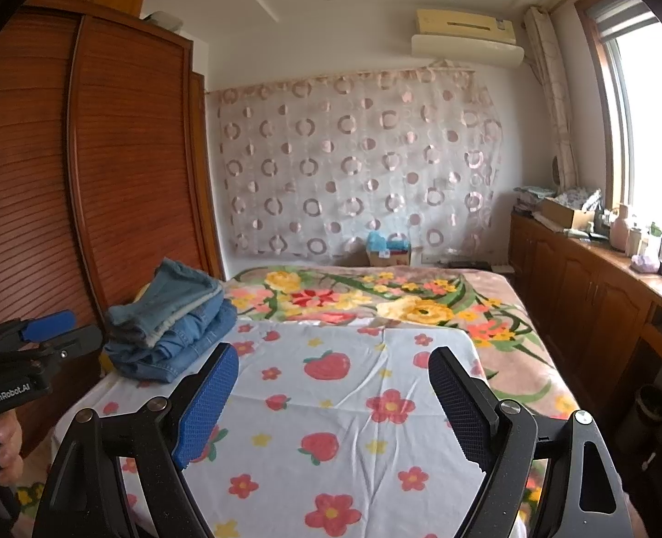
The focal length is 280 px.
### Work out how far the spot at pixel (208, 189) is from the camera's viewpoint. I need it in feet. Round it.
About 7 ft.

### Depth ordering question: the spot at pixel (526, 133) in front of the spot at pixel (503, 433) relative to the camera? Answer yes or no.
no

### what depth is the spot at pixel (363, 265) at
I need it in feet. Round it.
Looks like 8 ft.

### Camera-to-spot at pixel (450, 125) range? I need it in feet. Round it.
6 ft.

